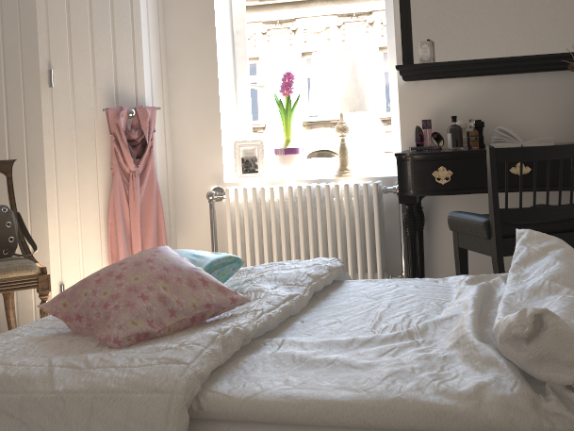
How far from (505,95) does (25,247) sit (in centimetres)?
232

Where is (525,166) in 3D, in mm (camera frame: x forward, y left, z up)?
(3600, -1036, 213)

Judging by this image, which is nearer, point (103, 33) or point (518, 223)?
point (518, 223)

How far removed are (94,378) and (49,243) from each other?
8.20 ft

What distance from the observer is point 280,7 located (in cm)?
447

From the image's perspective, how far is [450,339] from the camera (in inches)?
70.5

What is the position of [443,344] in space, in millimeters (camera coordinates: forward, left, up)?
(1782, -329, -269)

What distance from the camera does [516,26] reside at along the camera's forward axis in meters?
3.89

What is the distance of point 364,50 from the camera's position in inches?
172

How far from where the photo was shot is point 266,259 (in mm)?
4216

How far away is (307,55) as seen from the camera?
14.6ft

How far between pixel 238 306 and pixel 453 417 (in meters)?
0.74

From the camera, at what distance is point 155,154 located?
4.29 meters

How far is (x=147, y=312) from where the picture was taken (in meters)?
1.89

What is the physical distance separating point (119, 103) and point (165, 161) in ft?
1.43

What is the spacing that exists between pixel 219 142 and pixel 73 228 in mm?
875

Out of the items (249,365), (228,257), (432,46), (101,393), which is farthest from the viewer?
(432,46)

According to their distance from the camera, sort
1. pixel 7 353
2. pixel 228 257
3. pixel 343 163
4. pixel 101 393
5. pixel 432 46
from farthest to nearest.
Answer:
pixel 343 163 → pixel 432 46 → pixel 228 257 → pixel 7 353 → pixel 101 393

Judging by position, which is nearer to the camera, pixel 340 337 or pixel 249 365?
pixel 249 365

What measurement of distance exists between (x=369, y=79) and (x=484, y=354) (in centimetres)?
297

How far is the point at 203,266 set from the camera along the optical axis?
226 centimetres

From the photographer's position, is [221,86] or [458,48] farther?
[221,86]

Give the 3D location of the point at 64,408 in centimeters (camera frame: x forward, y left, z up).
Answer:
(160, 41, -36)
